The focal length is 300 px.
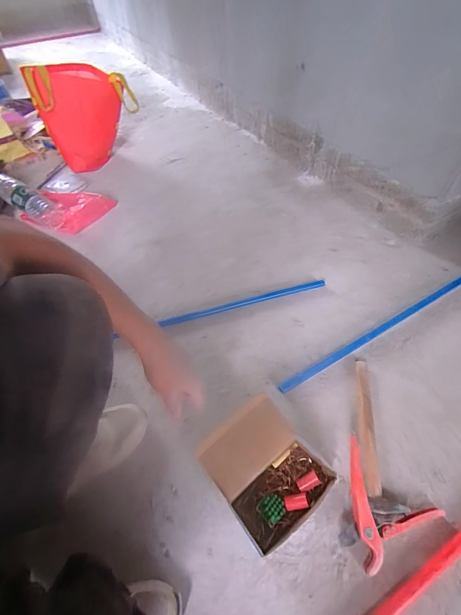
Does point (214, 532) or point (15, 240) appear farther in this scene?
point (214, 532)

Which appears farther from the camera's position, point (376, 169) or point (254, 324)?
point (376, 169)

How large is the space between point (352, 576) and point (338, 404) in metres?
0.30

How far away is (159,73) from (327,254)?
2.07 m

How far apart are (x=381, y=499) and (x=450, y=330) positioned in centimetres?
48.9

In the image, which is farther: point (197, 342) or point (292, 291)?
point (292, 291)

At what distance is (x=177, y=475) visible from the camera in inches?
25.22

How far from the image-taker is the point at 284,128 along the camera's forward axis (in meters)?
1.30

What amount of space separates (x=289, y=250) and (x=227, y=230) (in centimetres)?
23.9

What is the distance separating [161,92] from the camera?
2053 mm

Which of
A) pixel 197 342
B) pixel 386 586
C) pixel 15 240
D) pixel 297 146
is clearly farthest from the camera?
pixel 297 146

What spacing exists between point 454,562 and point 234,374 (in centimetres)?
51.7

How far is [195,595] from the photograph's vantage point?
1.691 ft

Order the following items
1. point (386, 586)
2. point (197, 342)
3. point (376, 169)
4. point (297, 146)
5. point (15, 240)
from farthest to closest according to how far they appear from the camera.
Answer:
point (297, 146) → point (376, 169) → point (197, 342) → point (386, 586) → point (15, 240)

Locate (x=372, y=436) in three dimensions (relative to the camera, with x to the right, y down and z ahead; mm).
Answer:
(294, 268, 622)

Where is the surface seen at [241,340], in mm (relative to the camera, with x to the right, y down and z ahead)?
(31, 89, 813)

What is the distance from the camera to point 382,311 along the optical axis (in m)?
0.84

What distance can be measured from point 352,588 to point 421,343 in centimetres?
55.9

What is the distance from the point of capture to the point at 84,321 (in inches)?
12.50

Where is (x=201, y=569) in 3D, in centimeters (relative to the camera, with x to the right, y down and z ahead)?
(-5.2, 47.0, 53.9)

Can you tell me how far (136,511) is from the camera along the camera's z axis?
60.9cm

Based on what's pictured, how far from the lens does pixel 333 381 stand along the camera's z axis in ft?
2.36

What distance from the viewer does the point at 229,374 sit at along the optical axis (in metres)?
0.75
